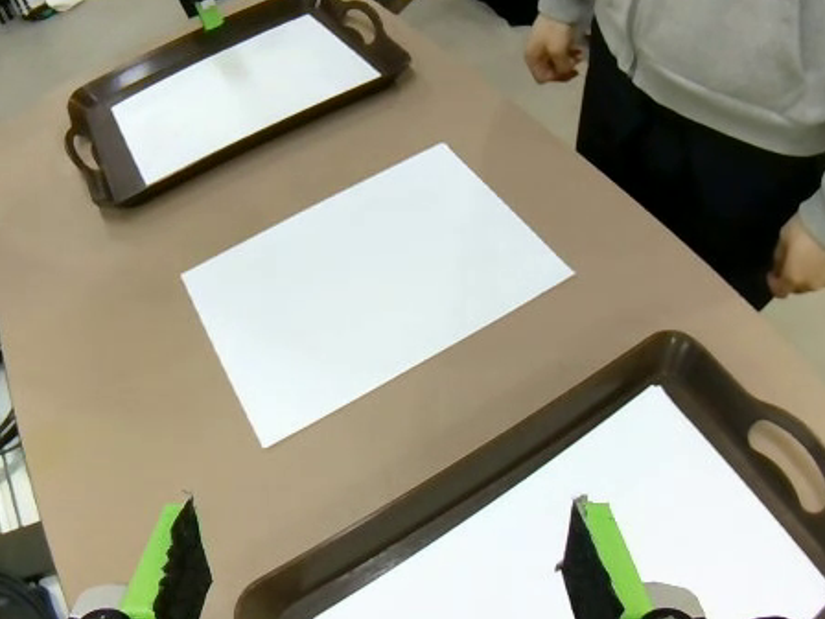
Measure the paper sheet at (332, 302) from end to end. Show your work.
Real span ~ 29.1 cm
Endpoints: (222, 362), (507, 208)
Span in the image = sqrt((507 - 222)**2 + (362 - 208)**2) = 324 px
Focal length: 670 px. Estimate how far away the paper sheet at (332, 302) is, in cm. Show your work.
Distance from the camera = focal length * real span / span in the image = 670 * 29.1 / 324 = 60.2 cm
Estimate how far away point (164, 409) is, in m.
0.532
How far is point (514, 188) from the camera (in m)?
0.616
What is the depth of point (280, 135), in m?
0.708
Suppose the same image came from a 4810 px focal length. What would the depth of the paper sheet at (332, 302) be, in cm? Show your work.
Distance from the camera = focal length * real span / span in the image = 4810 * 29.1 / 324 = 432.0 cm
